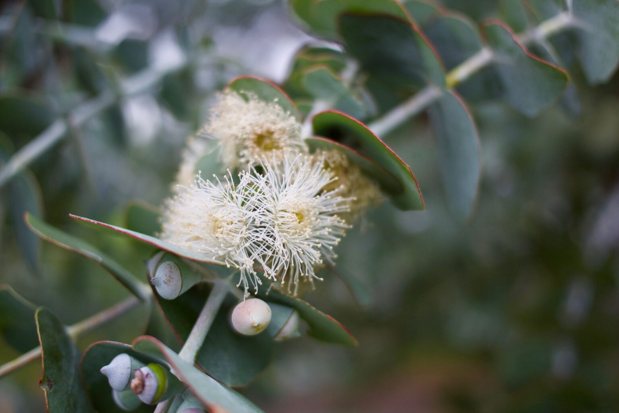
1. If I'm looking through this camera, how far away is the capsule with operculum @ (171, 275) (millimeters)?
136 mm
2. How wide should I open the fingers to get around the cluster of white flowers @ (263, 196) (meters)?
0.045 m
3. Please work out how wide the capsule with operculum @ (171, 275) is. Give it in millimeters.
9 mm
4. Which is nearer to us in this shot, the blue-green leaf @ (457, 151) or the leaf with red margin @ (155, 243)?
The leaf with red margin
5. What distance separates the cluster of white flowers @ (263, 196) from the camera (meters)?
0.150 m
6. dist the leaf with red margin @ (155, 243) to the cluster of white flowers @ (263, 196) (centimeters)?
3.1 cm
